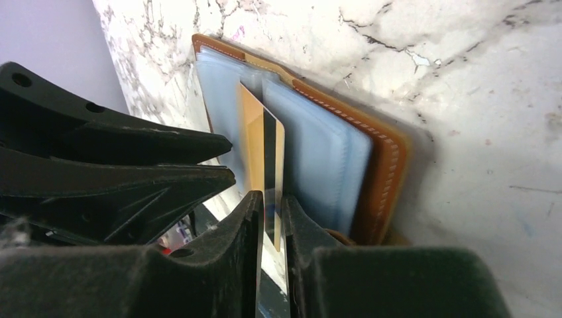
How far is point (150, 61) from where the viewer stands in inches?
12.97

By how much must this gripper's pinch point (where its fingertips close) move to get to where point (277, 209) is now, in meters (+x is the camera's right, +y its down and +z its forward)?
(0.002, 0.007, 0.004)

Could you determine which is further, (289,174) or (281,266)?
(281,266)

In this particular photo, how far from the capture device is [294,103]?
0.385ft

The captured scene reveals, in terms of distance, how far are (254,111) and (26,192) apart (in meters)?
0.103

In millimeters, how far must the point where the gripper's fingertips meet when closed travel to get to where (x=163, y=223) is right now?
78

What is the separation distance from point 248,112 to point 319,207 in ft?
0.203

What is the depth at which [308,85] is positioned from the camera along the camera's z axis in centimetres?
11.8

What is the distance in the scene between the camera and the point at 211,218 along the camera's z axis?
352 millimetres

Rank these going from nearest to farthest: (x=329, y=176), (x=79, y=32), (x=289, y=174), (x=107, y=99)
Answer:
(x=329, y=176) < (x=289, y=174) < (x=79, y=32) < (x=107, y=99)

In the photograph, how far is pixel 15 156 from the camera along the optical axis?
0.404ft

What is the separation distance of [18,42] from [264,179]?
2.106 ft

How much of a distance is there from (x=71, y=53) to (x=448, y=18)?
27.78 inches

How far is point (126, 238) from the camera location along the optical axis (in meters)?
0.171

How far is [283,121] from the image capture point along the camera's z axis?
5.02 inches

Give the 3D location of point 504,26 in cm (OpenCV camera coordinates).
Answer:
(5.0, -3.0, 6.4)

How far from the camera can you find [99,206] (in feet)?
0.513

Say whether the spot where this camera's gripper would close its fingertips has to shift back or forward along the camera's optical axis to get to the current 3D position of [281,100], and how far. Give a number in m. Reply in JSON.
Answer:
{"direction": "back", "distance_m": 0.025}

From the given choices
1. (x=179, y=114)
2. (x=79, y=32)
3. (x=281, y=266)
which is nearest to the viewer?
(x=281, y=266)

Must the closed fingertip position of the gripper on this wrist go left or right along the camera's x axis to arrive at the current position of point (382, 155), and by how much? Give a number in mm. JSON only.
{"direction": "right", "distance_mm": 38}

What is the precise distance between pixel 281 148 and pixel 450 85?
7.1cm

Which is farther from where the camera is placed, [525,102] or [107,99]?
[107,99]

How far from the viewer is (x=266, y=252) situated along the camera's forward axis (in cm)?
23.5

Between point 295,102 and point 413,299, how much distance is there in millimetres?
95

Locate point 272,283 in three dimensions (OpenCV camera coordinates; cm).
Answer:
(-0.9, 10.6, 24.7)

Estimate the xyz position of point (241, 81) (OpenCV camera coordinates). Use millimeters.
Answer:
(-21, -41, 148)

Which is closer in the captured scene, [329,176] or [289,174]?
[329,176]
